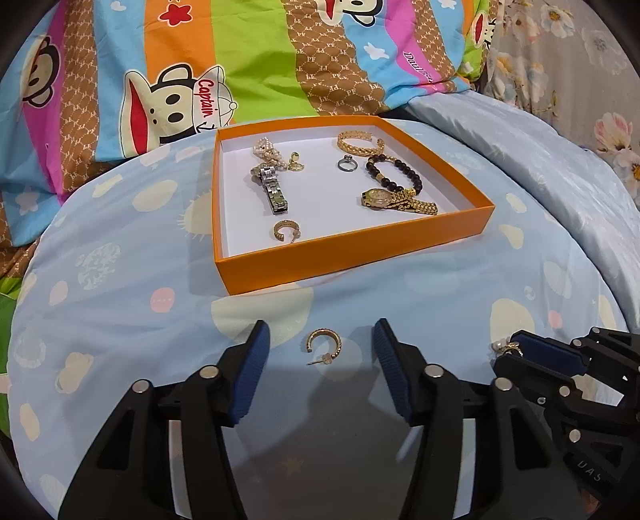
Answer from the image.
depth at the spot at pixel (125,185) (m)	0.21
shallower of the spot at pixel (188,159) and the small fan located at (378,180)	no small fan visible
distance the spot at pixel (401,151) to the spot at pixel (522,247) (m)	0.17
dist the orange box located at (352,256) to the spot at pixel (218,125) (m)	0.34
